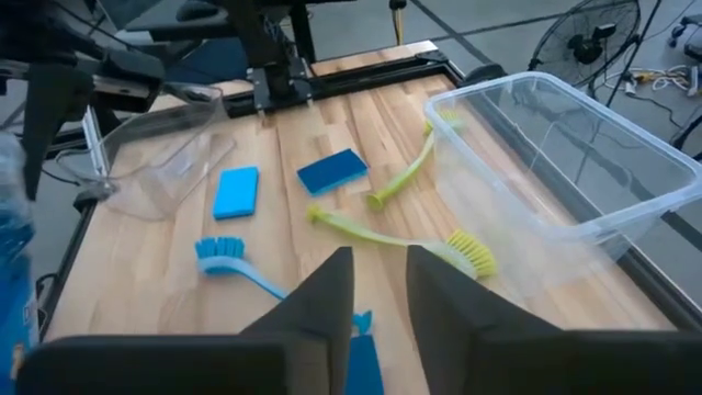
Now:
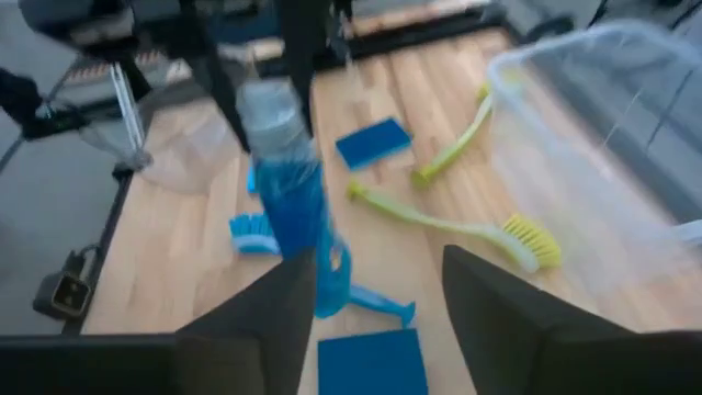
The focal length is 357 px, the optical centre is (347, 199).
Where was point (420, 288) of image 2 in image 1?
[374, 298]
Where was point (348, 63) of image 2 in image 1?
[309, 102]
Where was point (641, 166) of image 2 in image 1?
[559, 188]
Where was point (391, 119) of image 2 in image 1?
[349, 150]
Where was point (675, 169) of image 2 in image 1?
[583, 190]
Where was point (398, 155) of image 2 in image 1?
[355, 181]
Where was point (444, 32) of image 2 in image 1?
[396, 76]
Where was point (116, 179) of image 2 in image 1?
[77, 210]
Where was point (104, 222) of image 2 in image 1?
[65, 249]
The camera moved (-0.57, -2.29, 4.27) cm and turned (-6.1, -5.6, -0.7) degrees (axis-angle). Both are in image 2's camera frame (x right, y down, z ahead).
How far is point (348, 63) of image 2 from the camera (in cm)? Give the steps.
In image 1: (309, 102)
Lens distortion: small
With the camera's turn undone = (309, 102) rotated by (6.1, 5.6, 0.7) degrees = (345, 60)
Disparity in x = 345 − 348 = -3 px, too small to triangulate
Depth by eye ≈ 70.2 cm
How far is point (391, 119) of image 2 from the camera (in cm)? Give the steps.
In image 1: (349, 150)
Lens distortion: small
With the camera's turn undone = (349, 150) rotated by (6.1, 5.6, 0.7) degrees = (385, 110)
Disparity in y = 110 − 119 = -9 px, too small to triangulate
Depth by eye ≈ 57.1 cm
